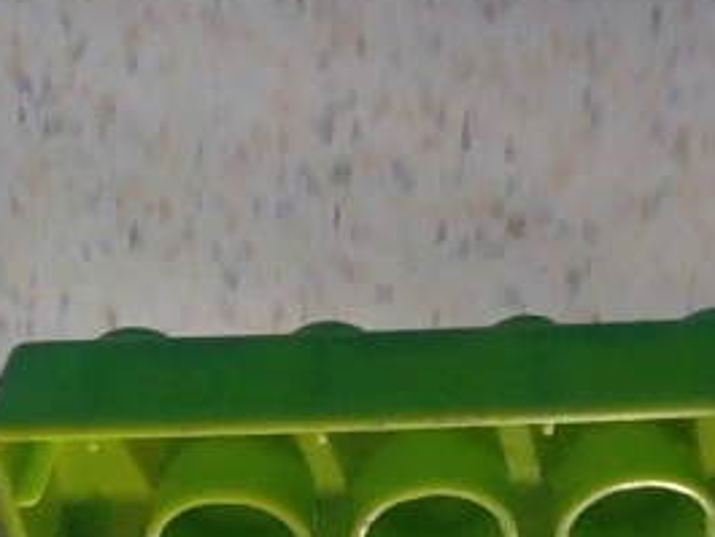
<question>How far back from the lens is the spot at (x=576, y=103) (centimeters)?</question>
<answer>~16.0 centimeters</answer>
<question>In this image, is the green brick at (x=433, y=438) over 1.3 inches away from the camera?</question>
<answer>yes</answer>
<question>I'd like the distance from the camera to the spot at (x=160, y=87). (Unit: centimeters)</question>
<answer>~17.1 centimeters</answer>
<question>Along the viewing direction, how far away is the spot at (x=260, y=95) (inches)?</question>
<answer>~6.6 inches</answer>
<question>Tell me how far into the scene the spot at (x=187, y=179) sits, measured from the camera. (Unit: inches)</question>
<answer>~6.9 inches</answer>
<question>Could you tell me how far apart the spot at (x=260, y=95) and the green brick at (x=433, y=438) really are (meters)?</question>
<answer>~0.099 meters</answer>
